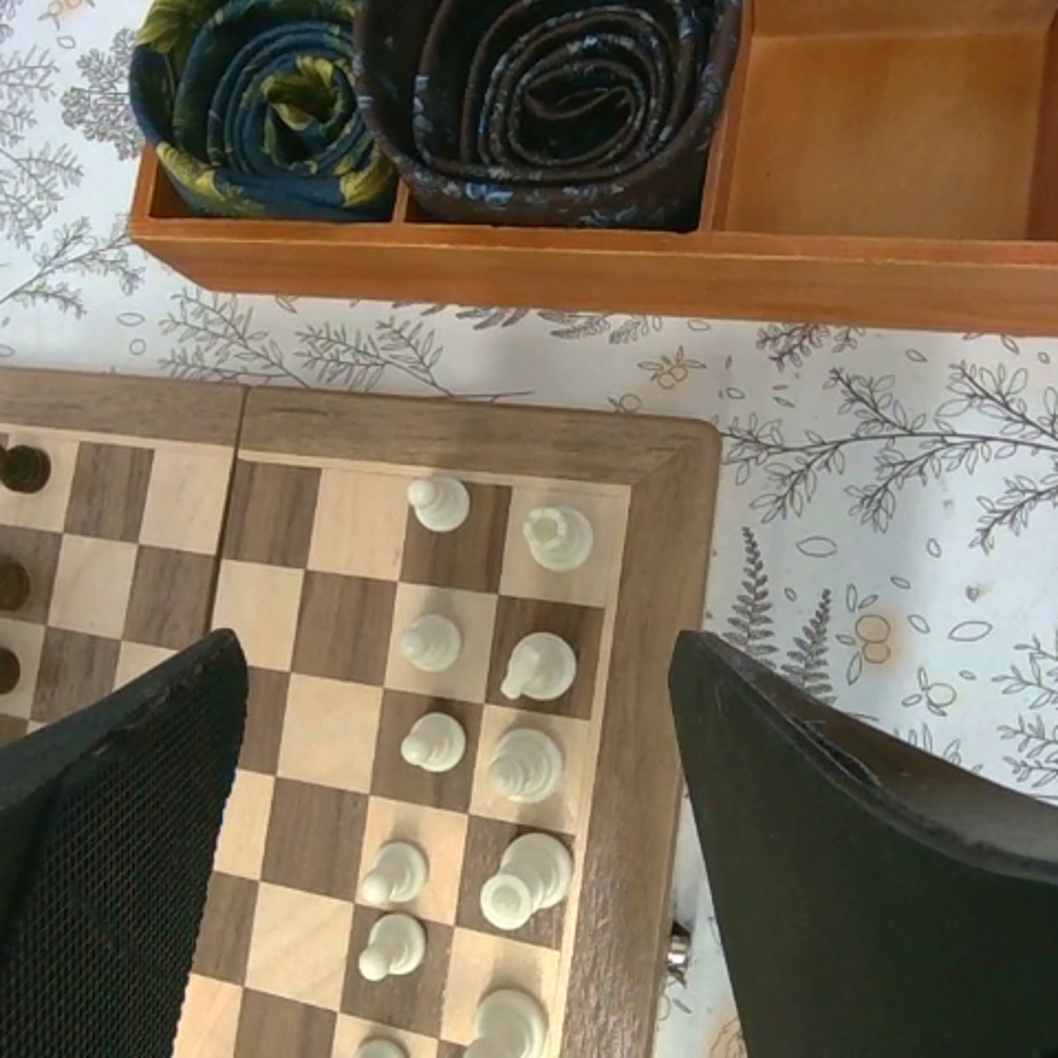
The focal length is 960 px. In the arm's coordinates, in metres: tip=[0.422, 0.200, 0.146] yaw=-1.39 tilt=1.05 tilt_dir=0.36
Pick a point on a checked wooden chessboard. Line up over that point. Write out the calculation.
Checked wooden chessboard: pixel (219, 512)
Where the gripper would land: (586, 666)
Offset right in the picture ~ -0.112 m
Offset up in the picture ~ 0.047 m
Picture right, in the arm's axes = (cos(yaw), sin(yaw)) = (cos(-1.39), sin(-1.39)) = (0.180, -0.984)
Picture up, in the arm's axes = (-sin(yaw), cos(yaw)) = (0.984, 0.180)
Move = offset right * picture right + offset up * picture up = -0.112 * (0.180, -0.984) + 0.047 * (0.984, 0.180) = (0.026, 0.119) m
New position = tip + move = (0.422, 0.200) + (0.026, 0.119) = (0.448, 0.319) m
Length of the move = sqrt(0.026**2 + 0.119**2) = 0.122 m
Already lined up (within 0.02 m)? 0.122 >= 0.02, so no
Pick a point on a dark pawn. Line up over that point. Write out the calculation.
Dark pawn: pixel (18, 463)
Where the gripper would land: (586, 666)
Offset right in the picture ~ -0.183 m
Offset up in the picture ~ 0.065 m
Picture right, in the arm's axes = (cos(yaw), sin(yaw)) = (cos(-1.39), sin(-1.39)) = (0.180, -0.984)
Picture up, in the arm's axes = (-sin(yaw), cos(yaw)) = (0.984, 0.180)
Move = offset right * picture right + offset up * picture up = -0.183 * (0.180, -0.984) + 0.065 * (0.984, 0.180) = (0.031, 0.192) m
New position = tip + move = (0.422, 0.200) + (0.031, 0.192) = (0.453, 0.392) m
Length of the move = sqrt(0.031**2 + 0.192**2) = 0.194 m
Already lined up (within 0.02 m)? 0.194 >= 0.02, so no
